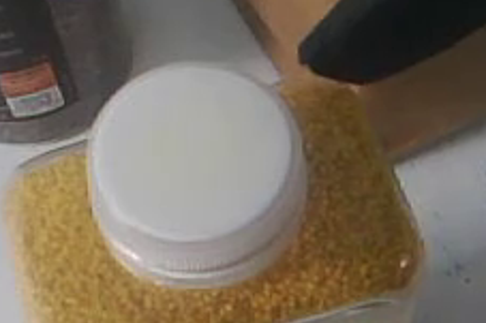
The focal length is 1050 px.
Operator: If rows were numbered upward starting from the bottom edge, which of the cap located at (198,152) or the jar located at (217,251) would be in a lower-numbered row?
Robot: The jar
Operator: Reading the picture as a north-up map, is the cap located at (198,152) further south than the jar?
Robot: No
